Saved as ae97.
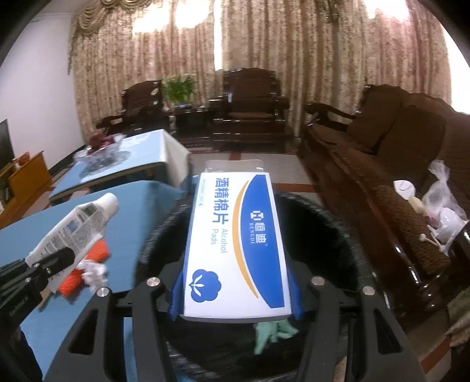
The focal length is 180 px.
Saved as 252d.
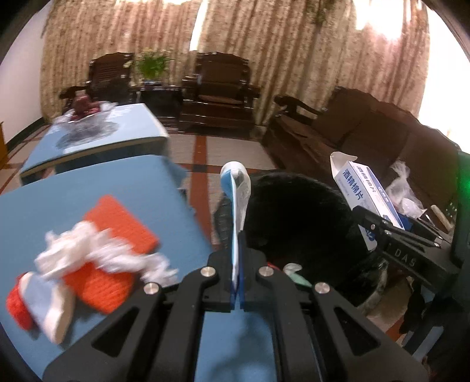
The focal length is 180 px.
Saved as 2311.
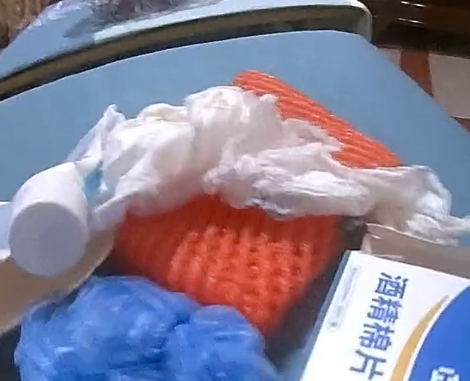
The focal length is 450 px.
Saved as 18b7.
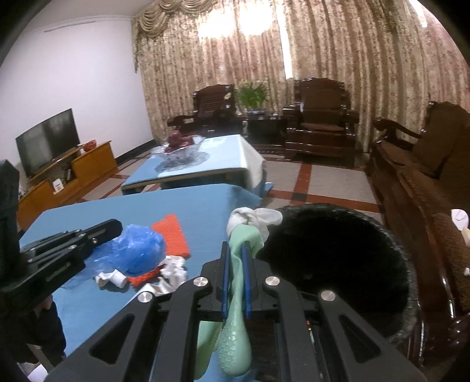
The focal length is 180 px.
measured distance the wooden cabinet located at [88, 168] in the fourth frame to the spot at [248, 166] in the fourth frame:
2804 mm.
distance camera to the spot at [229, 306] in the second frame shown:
65 mm.
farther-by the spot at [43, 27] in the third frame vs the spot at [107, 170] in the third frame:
614 mm.
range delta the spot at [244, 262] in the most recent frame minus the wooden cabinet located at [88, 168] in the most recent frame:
-2036 mm.
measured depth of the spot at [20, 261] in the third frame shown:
134 mm.
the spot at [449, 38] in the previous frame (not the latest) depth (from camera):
1806 mm.
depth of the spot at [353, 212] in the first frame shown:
753 mm.
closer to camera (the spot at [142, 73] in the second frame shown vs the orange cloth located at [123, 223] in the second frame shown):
The orange cloth located at [123, 223] in the second frame shown.
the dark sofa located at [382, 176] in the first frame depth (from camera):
728 mm.
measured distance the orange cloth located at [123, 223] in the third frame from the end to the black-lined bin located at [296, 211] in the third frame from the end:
382 mm.
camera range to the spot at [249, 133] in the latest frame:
2290 mm.
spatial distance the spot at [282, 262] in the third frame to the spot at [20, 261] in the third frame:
93 mm.
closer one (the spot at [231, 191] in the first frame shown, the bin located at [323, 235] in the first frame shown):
The spot at [231, 191] in the first frame shown.
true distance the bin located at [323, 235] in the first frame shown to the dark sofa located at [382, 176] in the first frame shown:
792 mm.
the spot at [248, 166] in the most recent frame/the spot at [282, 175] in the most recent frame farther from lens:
The spot at [282, 175] in the most recent frame.
